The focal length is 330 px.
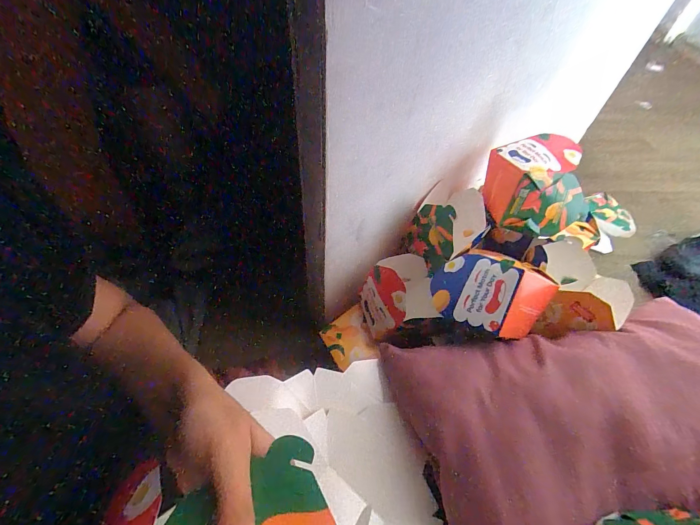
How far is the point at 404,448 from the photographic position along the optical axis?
1.322 feet

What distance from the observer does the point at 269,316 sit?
0.529 m

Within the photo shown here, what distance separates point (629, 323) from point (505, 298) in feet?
0.707

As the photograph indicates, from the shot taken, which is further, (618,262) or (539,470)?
(618,262)

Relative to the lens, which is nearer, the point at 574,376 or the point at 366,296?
the point at 574,376

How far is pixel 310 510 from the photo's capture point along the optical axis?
0.174m

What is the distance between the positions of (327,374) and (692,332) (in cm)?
49.5

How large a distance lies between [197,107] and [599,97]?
104.5 cm

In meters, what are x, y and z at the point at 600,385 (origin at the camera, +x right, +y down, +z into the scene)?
(0.273, 0.134, 0.360)

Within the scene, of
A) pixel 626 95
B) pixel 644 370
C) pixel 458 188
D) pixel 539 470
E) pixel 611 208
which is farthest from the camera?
pixel 626 95

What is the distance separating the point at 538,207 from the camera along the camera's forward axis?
0.486 m

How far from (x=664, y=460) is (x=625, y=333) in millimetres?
146

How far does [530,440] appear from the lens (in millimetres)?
349

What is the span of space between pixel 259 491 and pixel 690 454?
0.428 m

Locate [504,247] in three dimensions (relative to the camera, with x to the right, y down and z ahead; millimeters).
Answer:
(259, -26, 555)

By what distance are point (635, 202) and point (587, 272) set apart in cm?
73.0

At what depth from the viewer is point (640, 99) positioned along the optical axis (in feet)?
4.599

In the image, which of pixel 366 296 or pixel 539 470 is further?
pixel 366 296

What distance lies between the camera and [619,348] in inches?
15.45

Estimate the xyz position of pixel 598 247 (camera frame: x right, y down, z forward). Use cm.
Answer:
(61.0, -3.7, 80.9)

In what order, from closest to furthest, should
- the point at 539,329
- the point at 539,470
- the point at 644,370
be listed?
the point at 539,470 < the point at 644,370 < the point at 539,329

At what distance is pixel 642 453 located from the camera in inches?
13.19

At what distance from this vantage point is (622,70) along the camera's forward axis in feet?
2.735
